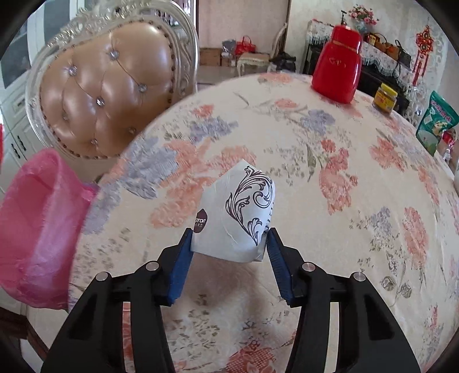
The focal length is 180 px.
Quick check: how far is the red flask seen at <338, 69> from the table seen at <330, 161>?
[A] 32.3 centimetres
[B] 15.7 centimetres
[A]
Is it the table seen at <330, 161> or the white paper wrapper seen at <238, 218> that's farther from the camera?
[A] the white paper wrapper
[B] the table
[B]
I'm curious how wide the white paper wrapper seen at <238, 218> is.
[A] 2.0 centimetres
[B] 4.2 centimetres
[B]
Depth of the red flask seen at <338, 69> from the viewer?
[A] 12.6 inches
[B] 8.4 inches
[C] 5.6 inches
[A]
